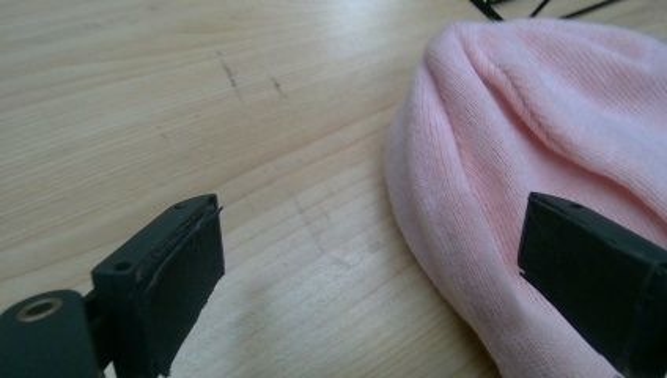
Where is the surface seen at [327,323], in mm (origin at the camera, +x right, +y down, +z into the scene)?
(-2, 52, 133)

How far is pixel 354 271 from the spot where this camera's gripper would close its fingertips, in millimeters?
40

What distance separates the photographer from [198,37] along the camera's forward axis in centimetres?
20.0

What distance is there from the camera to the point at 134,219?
14.7cm

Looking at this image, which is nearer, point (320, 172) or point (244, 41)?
point (320, 172)

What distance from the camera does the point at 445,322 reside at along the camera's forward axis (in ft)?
0.445

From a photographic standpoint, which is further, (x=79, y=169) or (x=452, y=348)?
(x=79, y=169)

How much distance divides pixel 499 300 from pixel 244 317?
9.3 cm

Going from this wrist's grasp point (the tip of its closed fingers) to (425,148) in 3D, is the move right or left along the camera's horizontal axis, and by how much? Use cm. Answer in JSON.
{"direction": "right", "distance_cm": 2.5}

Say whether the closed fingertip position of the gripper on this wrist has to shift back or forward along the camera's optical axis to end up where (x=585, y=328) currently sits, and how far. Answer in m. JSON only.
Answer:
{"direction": "back", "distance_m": 0.041}

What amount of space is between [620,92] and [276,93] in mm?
157

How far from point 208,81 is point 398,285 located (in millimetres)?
144

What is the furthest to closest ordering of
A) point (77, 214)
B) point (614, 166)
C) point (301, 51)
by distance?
point (301, 51) → point (77, 214) → point (614, 166)

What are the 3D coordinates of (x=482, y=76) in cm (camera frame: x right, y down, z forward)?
(5.8, -4.4, 13.4)

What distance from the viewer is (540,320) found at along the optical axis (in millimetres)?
111

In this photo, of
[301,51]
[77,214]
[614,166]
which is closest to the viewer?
[614,166]

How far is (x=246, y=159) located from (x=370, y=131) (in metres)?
0.064

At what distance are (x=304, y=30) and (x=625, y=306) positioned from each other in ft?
0.662

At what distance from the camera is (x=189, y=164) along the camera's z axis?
0.161 meters

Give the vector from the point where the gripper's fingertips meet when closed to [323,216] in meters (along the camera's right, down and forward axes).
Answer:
(-0.014, 0.005, 0.040)

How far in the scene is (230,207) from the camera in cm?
15.3

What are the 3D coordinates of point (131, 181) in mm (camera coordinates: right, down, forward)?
(-93, -3, 155)

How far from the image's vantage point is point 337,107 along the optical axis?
7.20 inches

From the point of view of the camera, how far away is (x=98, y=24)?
0.654 feet

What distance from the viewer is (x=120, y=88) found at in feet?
0.587

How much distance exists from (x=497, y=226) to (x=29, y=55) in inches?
9.82

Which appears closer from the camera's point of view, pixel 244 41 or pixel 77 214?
pixel 77 214
